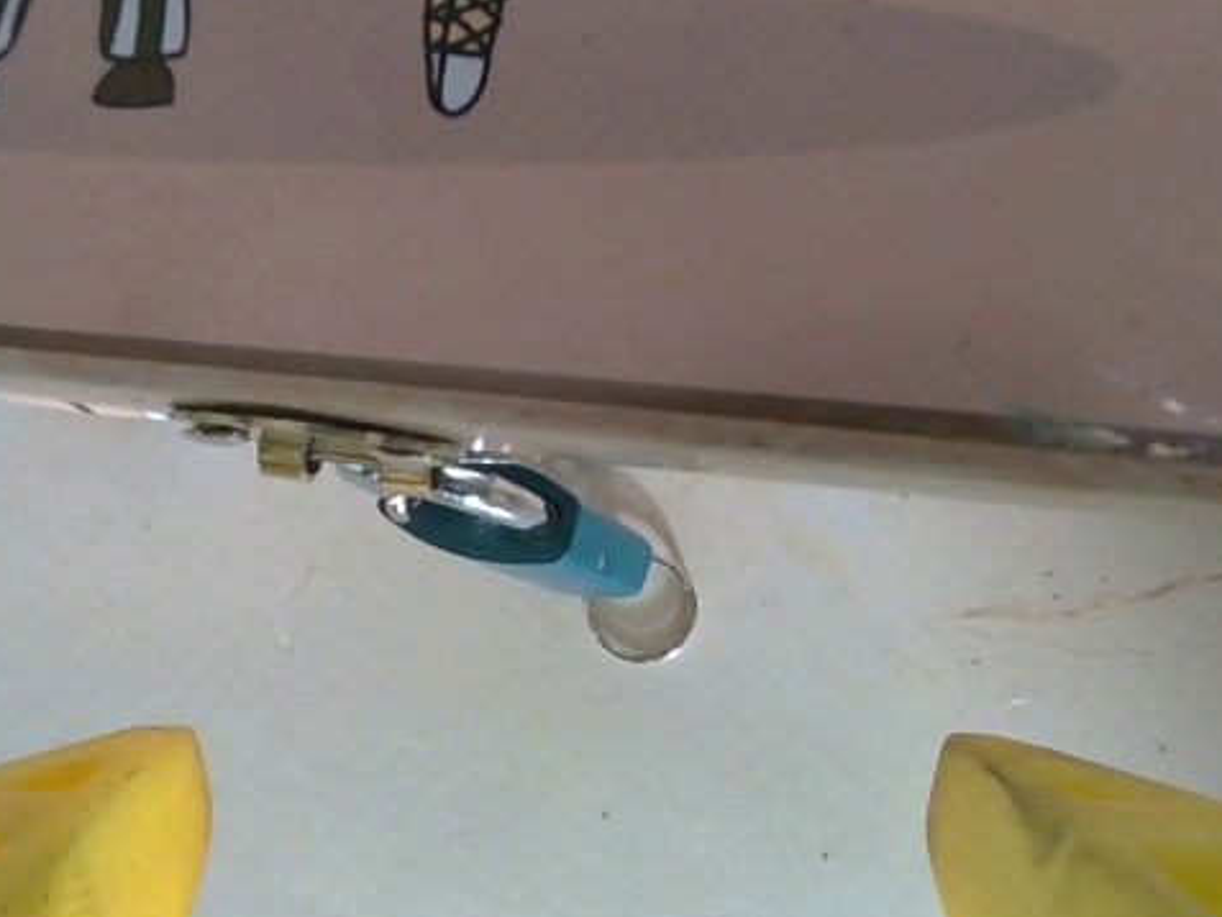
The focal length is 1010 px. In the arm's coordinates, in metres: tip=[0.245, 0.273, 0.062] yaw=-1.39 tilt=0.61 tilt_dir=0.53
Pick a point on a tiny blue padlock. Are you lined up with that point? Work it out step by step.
Tiny blue padlock: pixel (523, 531)
Going straight down, the gripper lands at: (651, 698)
Error right in the picture ≈ -0.006 m
Error up in the picture ≈ 0.022 m
Picture right, in the arm's axes = (cos(yaw), sin(yaw)) = (cos(-1.39), sin(-1.39)) = (0.180, -0.984)
Picture up, in the arm's axes = (-sin(yaw), cos(yaw)) = (0.984, 0.180)
Move = error right × picture right + error up × picture up = -0.006 × (0.180, -0.984) + 0.022 × (0.984, 0.180) = (0.021, 0.010) m
New position = tip + move = (0.245, 0.273) + (0.021, 0.010) = (0.266, 0.283) m
Length of the move = √(0.021² + 0.010²) = 0.023 m
Lined up (within 0.02 m)? 0.023 ≥ 0.02, so no
